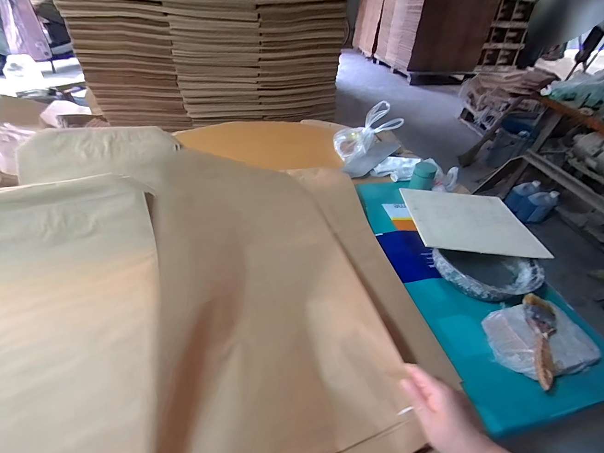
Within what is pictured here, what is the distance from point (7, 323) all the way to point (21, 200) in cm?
24.2

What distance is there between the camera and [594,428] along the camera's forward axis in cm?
108.9

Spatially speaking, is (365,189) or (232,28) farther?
(232,28)

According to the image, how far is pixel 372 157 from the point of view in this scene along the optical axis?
3.455 feet

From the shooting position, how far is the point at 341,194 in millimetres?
765

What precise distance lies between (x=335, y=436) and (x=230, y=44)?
1.419 meters

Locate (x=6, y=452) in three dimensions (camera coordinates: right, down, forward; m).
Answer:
(-0.349, 0.267, 0.332)

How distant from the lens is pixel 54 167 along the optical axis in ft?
2.386

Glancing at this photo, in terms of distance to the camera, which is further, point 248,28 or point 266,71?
point 266,71

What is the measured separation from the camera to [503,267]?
65.8 cm

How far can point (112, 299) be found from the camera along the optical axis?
0.468m

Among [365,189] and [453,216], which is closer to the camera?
[453,216]

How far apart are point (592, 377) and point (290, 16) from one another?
1464 mm

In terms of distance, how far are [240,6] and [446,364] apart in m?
1.385

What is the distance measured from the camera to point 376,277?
2.018 ft

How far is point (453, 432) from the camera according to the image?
1.106 feet

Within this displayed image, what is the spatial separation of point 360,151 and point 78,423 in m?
0.998

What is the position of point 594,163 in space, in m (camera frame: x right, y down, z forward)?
(1.577, -0.342, 1.515)

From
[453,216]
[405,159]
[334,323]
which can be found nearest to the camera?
[334,323]

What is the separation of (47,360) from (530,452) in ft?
5.377

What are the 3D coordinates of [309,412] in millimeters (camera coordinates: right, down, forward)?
(10, 250, 377)

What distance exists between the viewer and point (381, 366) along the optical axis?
1.342ft

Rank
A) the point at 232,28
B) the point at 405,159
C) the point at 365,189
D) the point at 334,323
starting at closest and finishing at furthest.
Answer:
1. the point at 334,323
2. the point at 365,189
3. the point at 405,159
4. the point at 232,28
